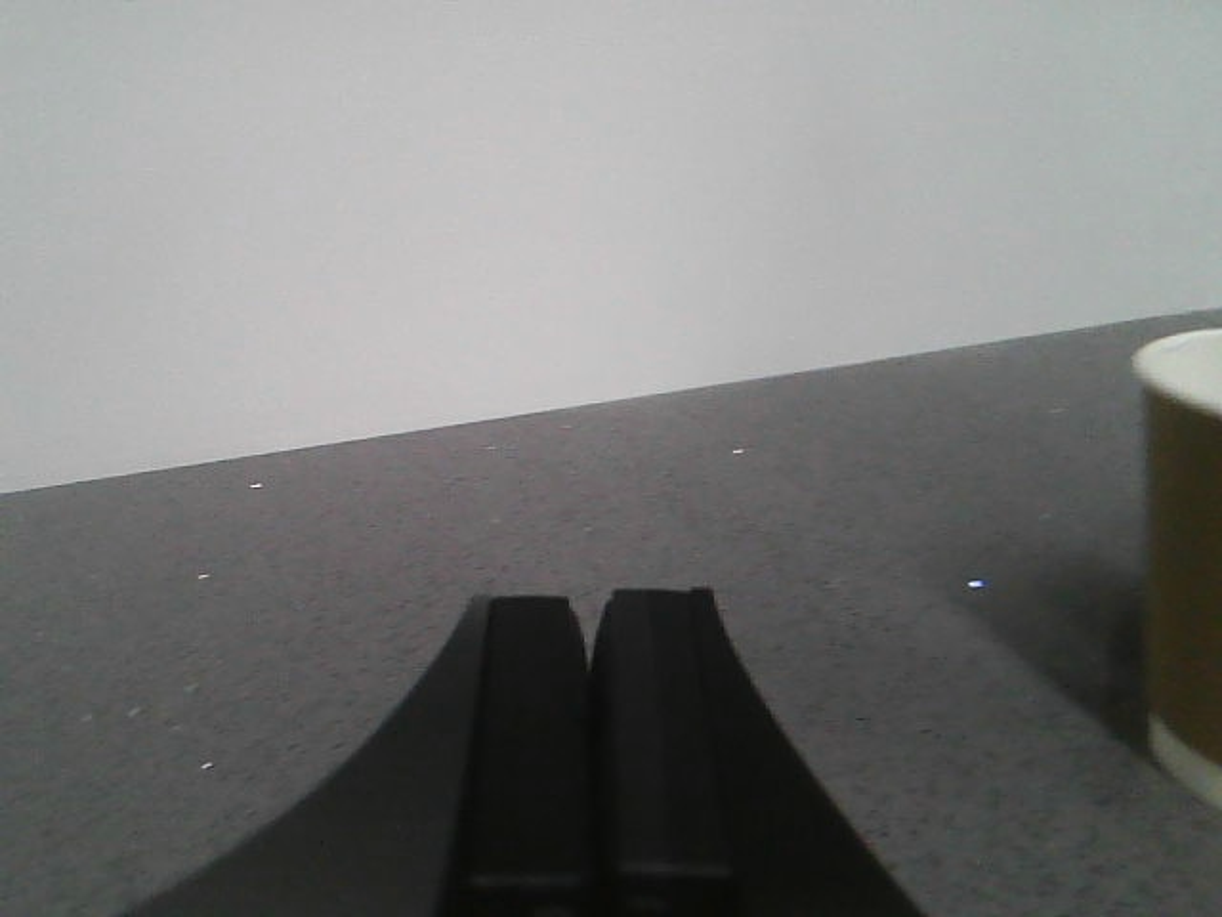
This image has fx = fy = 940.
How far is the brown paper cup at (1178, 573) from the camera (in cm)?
28.8
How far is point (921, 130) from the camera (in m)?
0.653
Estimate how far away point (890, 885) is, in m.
0.070
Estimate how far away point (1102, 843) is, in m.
0.268
